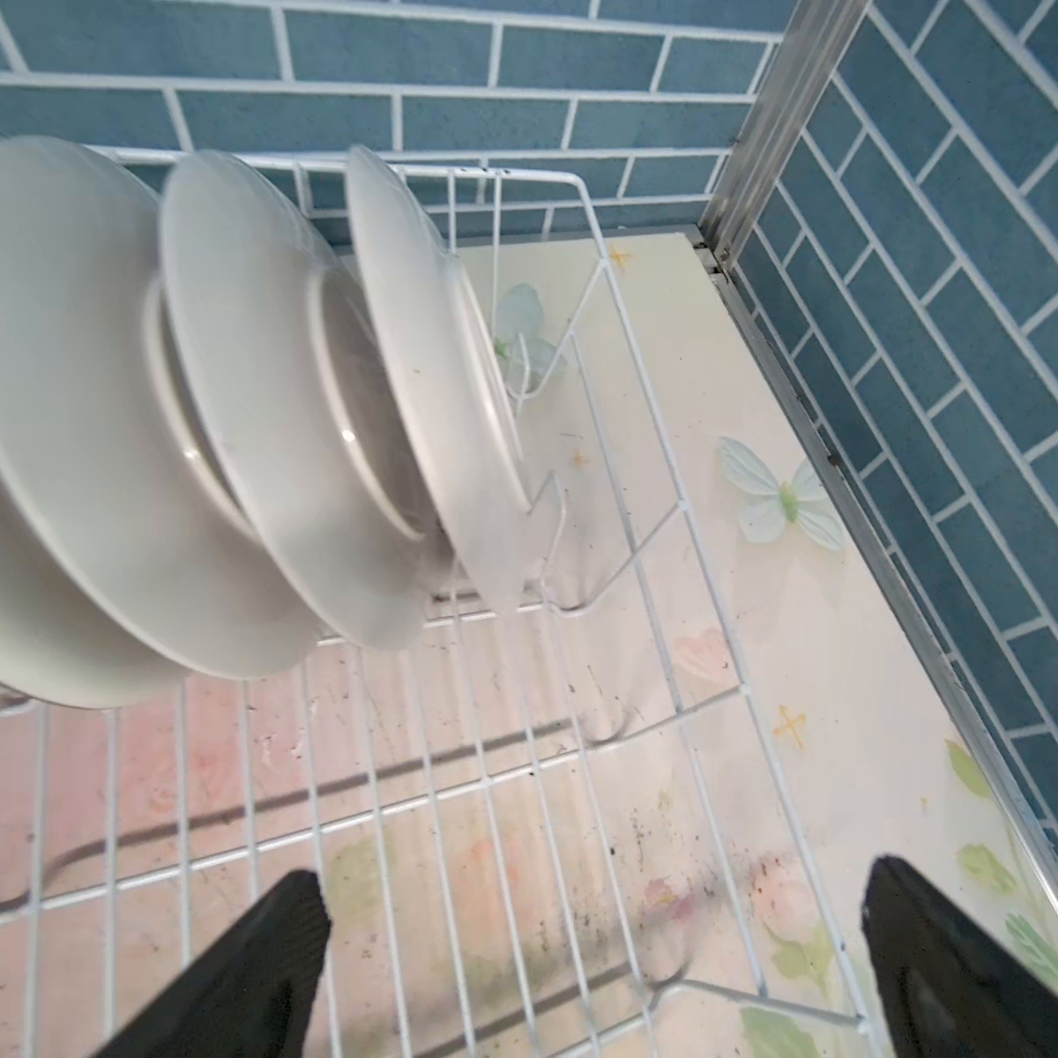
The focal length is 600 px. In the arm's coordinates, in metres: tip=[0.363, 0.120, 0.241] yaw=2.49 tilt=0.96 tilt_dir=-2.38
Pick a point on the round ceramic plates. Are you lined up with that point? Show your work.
Round ceramic plates: at (93, 413)
Where the gripper would land, going straight down: (482, 885)
Error right in the picture ≈ -0.136 m
Error up in the picture ≈ 0.121 m
Picture right, in the arm's axes = (cos(yaw), sin(yaw)) = (cos(2.49), sin(2.49)) = (-0.795, 0.606)
Picture up, in the arm's axes = (-sin(yaw), cos(yaw)) = (-0.606, -0.795)
Move = error right · picture right + error up · picture up = -0.136 · (-0.795, 0.606) + 0.121 · (-0.606, -0.795) = (0.035, -0.179) m
New position = tip + move = (0.363, 0.120) + (0.035, -0.179) = (0.398, -0.059) m
Length of the move = √(0.035² + (-0.179)²) = 0.182 m
Lined up (within 0.02 m)? 0.182 ≥ 0.02, so no
